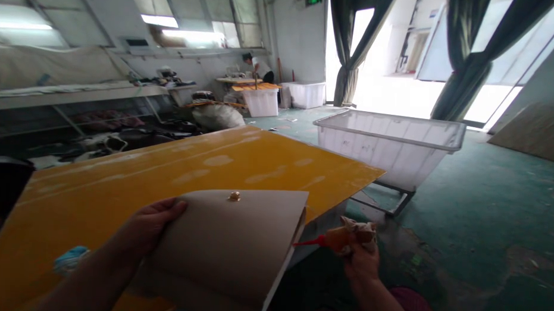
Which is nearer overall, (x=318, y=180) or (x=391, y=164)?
(x=318, y=180)

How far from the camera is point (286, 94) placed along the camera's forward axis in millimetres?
4705

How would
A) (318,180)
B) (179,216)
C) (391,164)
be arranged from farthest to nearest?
1. (391,164)
2. (318,180)
3. (179,216)

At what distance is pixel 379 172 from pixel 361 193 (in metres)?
0.90

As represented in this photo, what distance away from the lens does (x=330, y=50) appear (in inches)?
175.97

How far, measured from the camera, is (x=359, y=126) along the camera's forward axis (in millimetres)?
1379

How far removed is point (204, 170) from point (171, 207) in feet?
1.67

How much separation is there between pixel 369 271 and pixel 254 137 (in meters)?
0.96

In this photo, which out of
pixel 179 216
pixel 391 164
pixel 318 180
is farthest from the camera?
pixel 391 164

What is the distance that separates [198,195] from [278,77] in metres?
6.51

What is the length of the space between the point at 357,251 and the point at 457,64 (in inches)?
149.46

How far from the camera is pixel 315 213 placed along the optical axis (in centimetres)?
48.3

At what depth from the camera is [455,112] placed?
284.1 cm

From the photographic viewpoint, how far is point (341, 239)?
364 millimetres

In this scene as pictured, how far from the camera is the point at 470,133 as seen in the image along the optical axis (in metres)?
2.89

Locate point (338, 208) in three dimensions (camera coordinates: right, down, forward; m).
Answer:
(0.303, 0.344, 0.867)

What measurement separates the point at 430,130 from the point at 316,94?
13.356 ft

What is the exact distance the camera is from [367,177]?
633 mm

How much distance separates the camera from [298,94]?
4646mm

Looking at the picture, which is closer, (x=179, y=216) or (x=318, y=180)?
(x=179, y=216)

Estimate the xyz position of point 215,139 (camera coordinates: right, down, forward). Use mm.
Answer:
(-327, -108, 1100)

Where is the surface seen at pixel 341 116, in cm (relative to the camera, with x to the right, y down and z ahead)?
(49.5, -39.1, 143.3)
